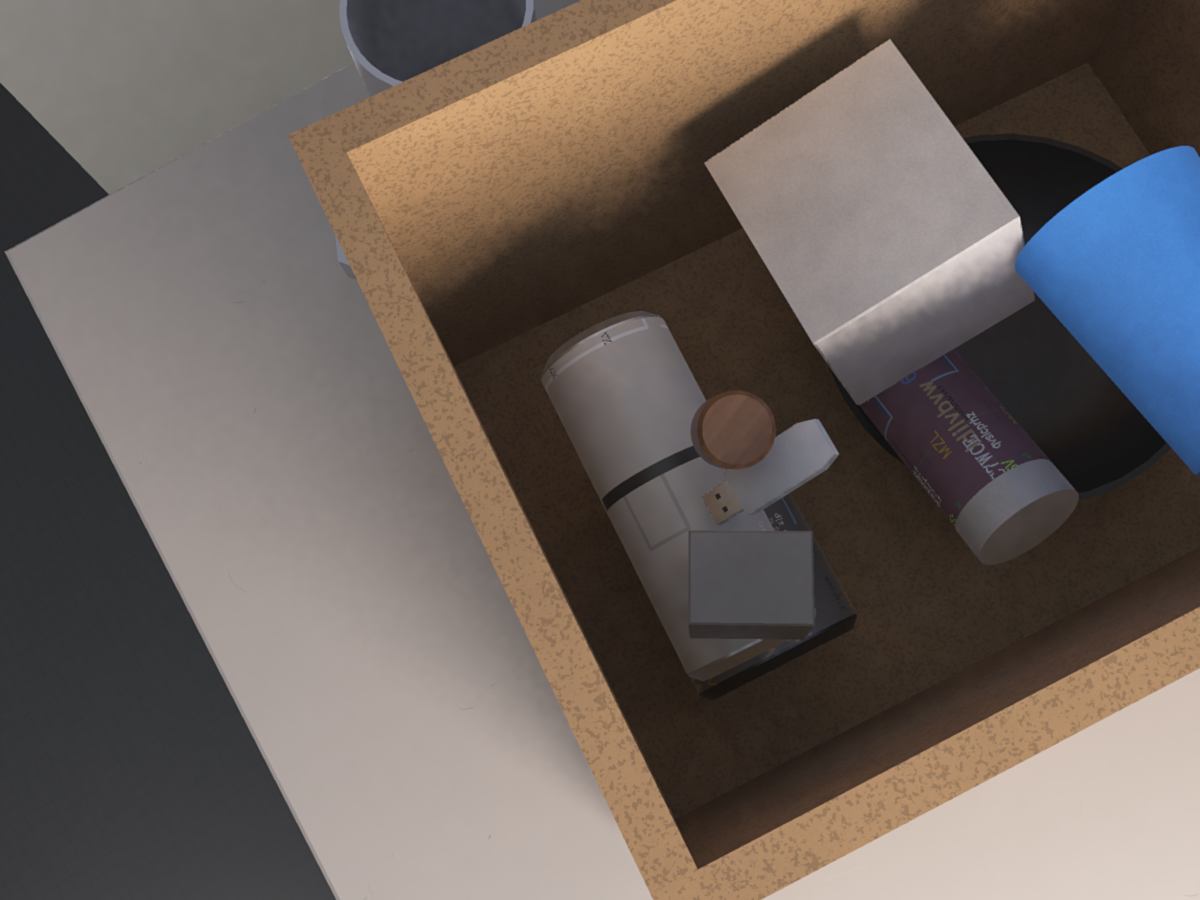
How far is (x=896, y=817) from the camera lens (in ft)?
1.048

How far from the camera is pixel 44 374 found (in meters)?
1.348

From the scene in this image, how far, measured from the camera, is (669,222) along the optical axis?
542 mm

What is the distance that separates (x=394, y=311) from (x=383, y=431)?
0.743ft

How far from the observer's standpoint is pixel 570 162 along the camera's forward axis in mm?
445

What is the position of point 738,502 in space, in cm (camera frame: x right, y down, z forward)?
(4.8, 1.8, 42.2)

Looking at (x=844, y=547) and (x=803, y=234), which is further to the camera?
(x=844, y=547)

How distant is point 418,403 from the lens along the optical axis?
351mm

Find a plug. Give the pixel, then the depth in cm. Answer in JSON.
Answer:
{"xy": [773, 473], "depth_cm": 41.5}

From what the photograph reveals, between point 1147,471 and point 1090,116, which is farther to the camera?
point 1090,116

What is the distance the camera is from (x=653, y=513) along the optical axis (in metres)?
0.435

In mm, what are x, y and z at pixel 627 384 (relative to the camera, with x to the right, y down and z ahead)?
(10, -24, 441)

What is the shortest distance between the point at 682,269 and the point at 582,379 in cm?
16.3

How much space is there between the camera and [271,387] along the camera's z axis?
1.919 ft

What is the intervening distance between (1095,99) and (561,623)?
1.422ft

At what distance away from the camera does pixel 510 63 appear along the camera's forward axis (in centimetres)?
37.6

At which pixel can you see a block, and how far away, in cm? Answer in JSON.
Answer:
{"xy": [751, 585], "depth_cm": 37.9}

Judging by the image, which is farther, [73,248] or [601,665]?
[73,248]

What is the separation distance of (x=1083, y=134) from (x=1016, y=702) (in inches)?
14.77
